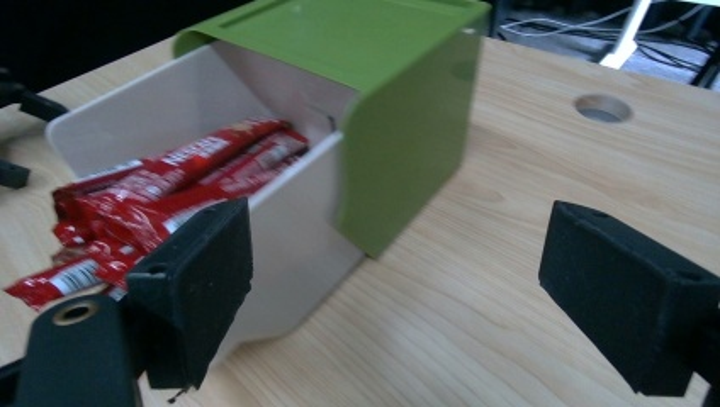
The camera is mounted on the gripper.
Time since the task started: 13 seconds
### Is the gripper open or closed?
It is open.

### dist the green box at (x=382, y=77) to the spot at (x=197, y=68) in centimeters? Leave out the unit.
13.2

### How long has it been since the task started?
13 seconds

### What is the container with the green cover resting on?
It is resting on a light wooden table.

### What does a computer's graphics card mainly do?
It mainly produces the images shown on the screen.

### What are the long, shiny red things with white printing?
They are red stick-shaped packets, like sachets of instant coffee.

